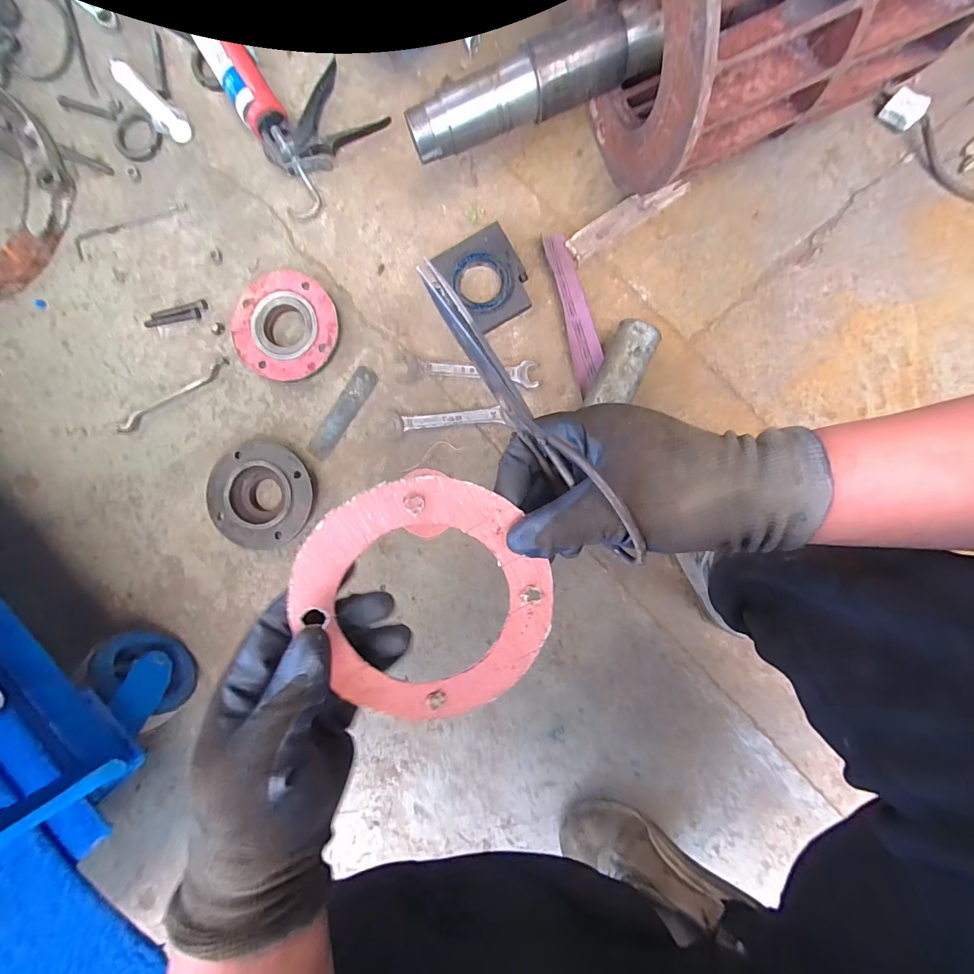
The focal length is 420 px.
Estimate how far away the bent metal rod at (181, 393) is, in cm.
64.2
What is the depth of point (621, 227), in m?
0.585
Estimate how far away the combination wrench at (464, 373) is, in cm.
61.5
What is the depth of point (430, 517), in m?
0.247
